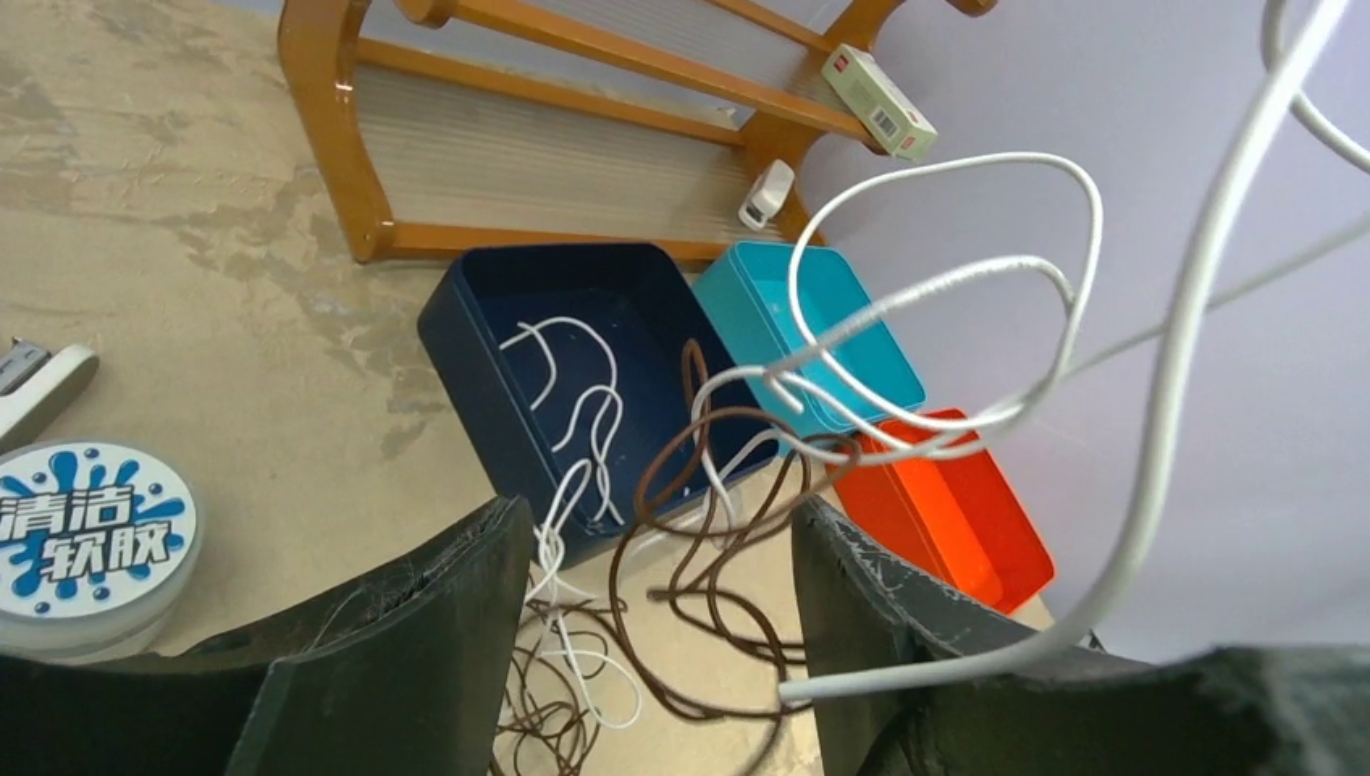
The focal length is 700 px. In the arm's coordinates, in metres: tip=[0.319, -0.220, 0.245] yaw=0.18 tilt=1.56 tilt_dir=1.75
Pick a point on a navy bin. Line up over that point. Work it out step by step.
Navy bin: pixel (611, 283)
Spot straight below the gripper: (350, 755)
Offset right in the image ≈ 0.079 m
Offset up in the image ≈ 0.342 m
Image right, in the arm's axes = (cos(yaw), sin(yaw)) = (cos(0.18), sin(0.18)) = (0.984, 0.179)
Image up, in the arm's axes = (-sin(yaw), cos(yaw)) = (-0.179, 0.984)
Move = offset right * image right + offset up * image up = 0.079 * (0.984, 0.179) + 0.342 * (-0.179, 0.984) = (0.017, 0.351) m
Target = tip + move = (0.319, -0.220) + (0.017, 0.351) = (0.336, 0.131) m
Distance to move = sqrt(0.017^2 + 0.351^2) = 0.351 m
Lined up already (within 0.02 m)? 0.351 >= 0.02, so no
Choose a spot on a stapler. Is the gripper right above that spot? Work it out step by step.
Stapler: pixel (44, 379)
Spot straight below the gripper: (350, 755)
Offset right in the image ≈ -0.159 m
Offset up in the image ≈ 0.101 m
Image right, in the arm's axes = (cos(yaw), sin(yaw)) = (cos(0.18), sin(0.18)) = (0.984, 0.179)
Image up, in the arm's axes = (-sin(yaw), cos(yaw)) = (-0.179, 0.984)
Move = offset right * image right + offset up * image up = -0.159 * (0.984, 0.179) + 0.101 * (-0.179, 0.984) = (-0.175, 0.071) m
Target = tip + move = (0.319, -0.220) + (-0.175, 0.071) = (0.144, -0.149) m
Distance to move = sqrt((-0.175)^2 + 0.071^2) = 0.189 m
Lined up (within 0.02 m)? 0.189 >= 0.02, so no
